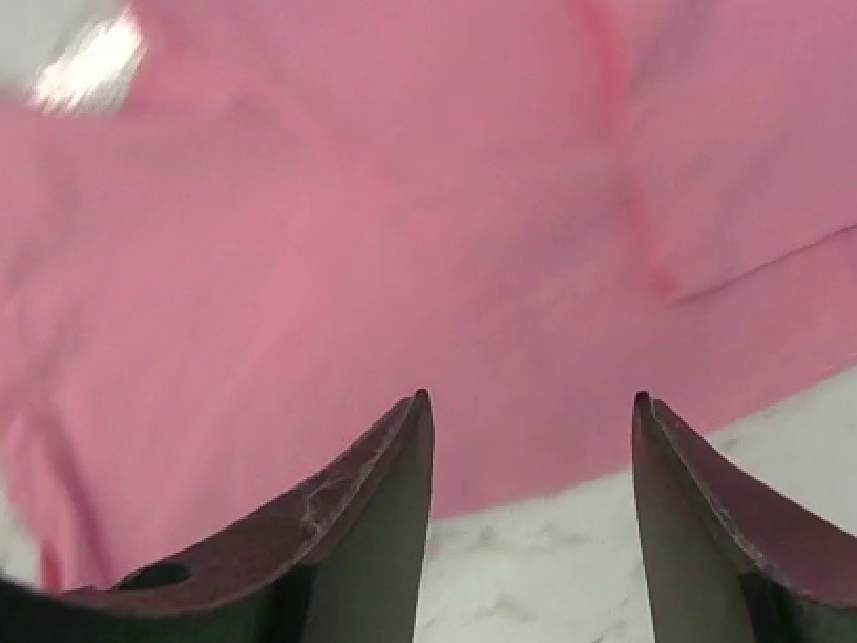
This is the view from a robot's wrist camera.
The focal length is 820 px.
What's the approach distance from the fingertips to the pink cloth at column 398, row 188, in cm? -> 13.7 cm
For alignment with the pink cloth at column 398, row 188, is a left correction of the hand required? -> Yes
